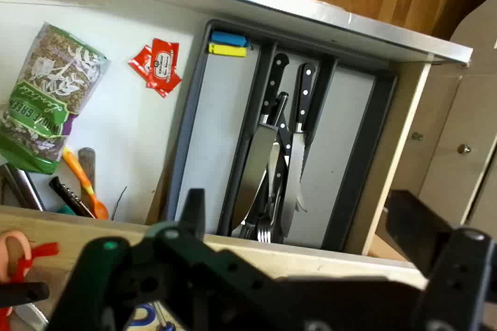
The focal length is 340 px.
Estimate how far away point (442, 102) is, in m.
1.22
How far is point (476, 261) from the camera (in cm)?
9.5
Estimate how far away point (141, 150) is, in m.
0.58
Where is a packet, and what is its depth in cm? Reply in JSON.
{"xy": [43, 101], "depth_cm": 49.5}
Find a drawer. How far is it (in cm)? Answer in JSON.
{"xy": [135, 140], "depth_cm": 57.7}
